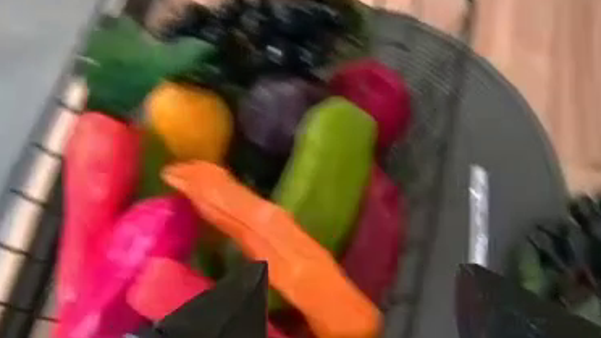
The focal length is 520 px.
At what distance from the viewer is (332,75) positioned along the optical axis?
36.5cm

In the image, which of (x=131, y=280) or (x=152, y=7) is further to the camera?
(x=152, y=7)

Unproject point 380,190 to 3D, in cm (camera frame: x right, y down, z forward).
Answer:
(4.7, 1.3, 30.5)

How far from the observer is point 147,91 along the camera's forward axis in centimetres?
30.7

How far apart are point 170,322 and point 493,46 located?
1.414ft

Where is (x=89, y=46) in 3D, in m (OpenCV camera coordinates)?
(-0.119, -0.069, 0.304)

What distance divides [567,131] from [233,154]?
262 mm

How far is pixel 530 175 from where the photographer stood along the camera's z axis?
390mm

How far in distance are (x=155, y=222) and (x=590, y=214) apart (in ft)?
0.91

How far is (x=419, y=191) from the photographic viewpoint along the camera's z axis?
0.39 m

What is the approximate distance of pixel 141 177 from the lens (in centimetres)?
31.4

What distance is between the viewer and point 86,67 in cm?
30.1

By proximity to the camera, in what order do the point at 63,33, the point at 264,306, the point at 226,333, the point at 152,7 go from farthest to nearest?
the point at 63,33
the point at 152,7
the point at 264,306
the point at 226,333

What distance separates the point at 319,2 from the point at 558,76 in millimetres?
222

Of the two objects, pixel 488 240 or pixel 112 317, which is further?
pixel 488 240

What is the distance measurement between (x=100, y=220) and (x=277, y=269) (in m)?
0.12

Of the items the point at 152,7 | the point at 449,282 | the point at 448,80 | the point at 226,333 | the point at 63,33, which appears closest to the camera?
the point at 226,333

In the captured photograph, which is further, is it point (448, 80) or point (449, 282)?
point (448, 80)

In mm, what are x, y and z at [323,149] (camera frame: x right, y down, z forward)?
(13, -10, 288)

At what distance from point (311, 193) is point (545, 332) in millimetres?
209

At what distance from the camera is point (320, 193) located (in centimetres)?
27.9

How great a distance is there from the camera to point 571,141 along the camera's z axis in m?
0.40

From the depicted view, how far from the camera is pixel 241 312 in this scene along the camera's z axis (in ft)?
0.26
